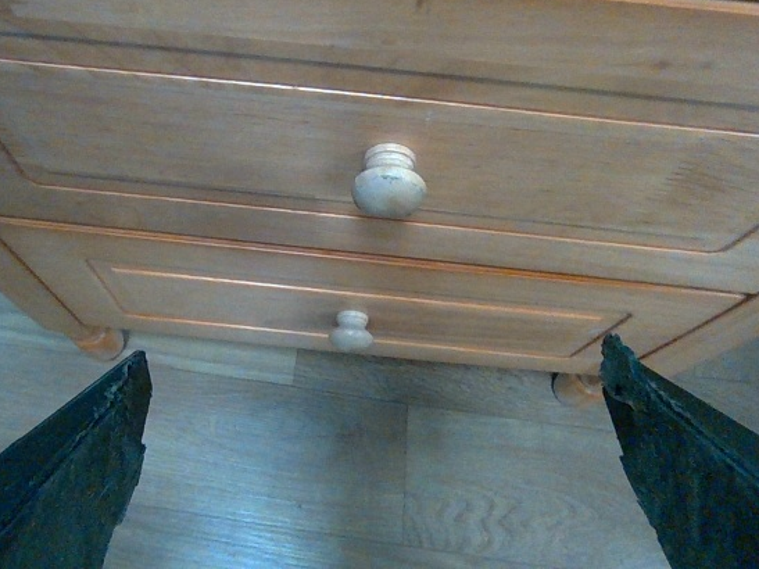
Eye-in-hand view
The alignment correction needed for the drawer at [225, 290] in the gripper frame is 0.064 m to the left and 0.111 m down.
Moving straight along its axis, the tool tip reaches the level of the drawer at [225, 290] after 0.183 m.
